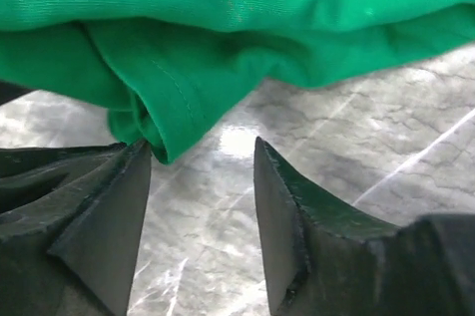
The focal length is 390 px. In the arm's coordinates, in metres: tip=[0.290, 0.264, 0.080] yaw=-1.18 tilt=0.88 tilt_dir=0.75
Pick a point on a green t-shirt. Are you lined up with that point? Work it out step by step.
Green t-shirt: pixel (177, 103)
Where the gripper would land, going straight down: (254, 128)
Gap right in the picture: about -0.007 m
Gap up in the picture: about 0.018 m
Picture right, in the arm's axes = (cos(yaw), sin(yaw)) = (cos(-1.18), sin(-1.18)) = (0.381, -0.925)
Picture up, in the arm's axes = (-sin(yaw), cos(yaw)) = (0.925, 0.381)
Move = gap right * picture right + gap up * picture up = -0.007 * (0.381, -0.925) + 0.018 * (0.925, 0.381) = (0.014, 0.013) m
Target = tip + move = (0.290, 0.264) + (0.014, 0.013) = (0.304, 0.277) m
Length of the move = sqrt(0.014^2 + 0.013^2) = 0.019 m
Lined up (within 0.02 m)? 0.019 < 0.02, so yes
